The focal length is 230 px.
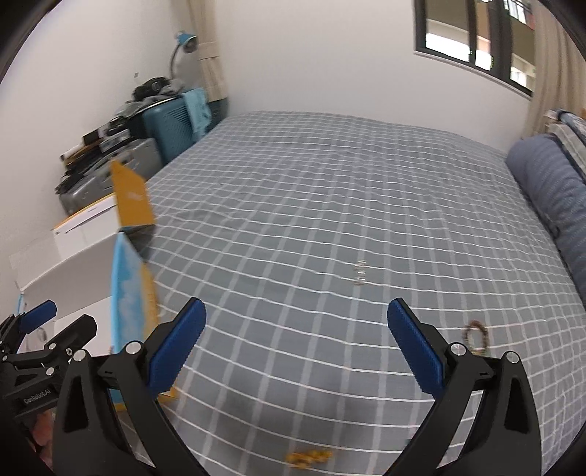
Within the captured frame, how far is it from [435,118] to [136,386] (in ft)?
4.01

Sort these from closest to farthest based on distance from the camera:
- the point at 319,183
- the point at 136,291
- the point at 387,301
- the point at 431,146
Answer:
1. the point at 136,291
2. the point at 387,301
3. the point at 319,183
4. the point at 431,146

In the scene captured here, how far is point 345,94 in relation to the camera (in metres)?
0.90

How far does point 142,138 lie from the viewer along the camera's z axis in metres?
0.74

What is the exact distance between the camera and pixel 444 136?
2.614 feet

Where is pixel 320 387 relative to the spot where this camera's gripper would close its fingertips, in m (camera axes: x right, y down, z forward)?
(0.025, 0.146, 0.104)

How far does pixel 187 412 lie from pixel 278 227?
1.236ft

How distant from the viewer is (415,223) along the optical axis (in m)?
0.47

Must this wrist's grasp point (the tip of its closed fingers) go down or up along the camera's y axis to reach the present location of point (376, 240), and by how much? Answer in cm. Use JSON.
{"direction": "up", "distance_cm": 3.4}

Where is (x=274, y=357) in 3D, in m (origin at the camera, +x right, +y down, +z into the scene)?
(-0.032, 0.155, 0.266)

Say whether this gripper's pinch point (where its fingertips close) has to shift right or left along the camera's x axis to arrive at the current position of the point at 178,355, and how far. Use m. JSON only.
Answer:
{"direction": "left", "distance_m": 0.050}

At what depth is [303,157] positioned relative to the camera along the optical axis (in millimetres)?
734

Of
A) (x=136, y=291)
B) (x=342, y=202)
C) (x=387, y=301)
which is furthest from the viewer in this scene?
(x=342, y=202)

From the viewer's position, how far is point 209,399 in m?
0.21

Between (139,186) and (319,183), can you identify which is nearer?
(139,186)

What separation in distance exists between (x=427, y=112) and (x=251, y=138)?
82.9 centimetres

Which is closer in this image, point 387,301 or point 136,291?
point 136,291

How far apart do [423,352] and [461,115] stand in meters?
1.20

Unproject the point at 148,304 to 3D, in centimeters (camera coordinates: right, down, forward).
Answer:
(-22.9, 10.0, 27.9)

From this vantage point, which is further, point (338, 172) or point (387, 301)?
point (338, 172)

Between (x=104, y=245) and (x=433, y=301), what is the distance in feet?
1.76

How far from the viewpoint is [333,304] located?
0.32m

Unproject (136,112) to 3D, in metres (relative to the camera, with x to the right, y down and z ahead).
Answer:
(-0.686, -0.532, 0.656)

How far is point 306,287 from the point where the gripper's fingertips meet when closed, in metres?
0.22

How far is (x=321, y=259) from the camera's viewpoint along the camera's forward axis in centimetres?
39.4

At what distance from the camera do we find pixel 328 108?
0.96m

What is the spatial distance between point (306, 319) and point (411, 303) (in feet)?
0.55
